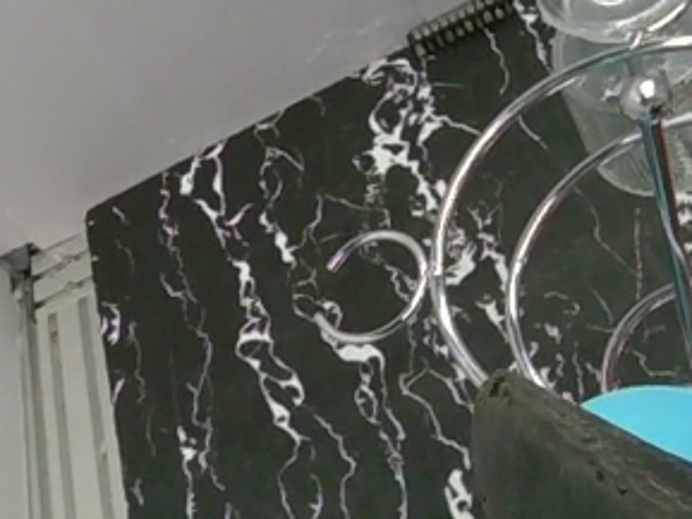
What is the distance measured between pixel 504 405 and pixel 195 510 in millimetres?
530

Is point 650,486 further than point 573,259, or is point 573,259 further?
point 573,259

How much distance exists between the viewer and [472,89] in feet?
2.44

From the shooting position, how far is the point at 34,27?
27.44 inches

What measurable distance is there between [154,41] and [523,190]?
0.907ft

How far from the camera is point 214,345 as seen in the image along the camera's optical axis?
705 mm

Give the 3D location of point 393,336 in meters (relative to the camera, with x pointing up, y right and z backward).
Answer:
(-0.048, 0.027, -0.658)

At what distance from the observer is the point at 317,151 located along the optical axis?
2.519ft

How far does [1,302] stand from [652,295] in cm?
51.3

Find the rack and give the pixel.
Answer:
(669, 163)

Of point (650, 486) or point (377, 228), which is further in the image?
point (377, 228)

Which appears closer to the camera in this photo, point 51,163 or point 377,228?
point 377,228

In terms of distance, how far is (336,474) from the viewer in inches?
24.43

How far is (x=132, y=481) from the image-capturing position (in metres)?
0.67

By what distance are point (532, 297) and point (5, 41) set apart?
1.287 ft

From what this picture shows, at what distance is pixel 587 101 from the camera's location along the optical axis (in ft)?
1.36

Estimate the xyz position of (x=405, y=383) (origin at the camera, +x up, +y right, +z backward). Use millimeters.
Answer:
(-75, 33, -638)

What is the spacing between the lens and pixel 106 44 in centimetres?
72.5
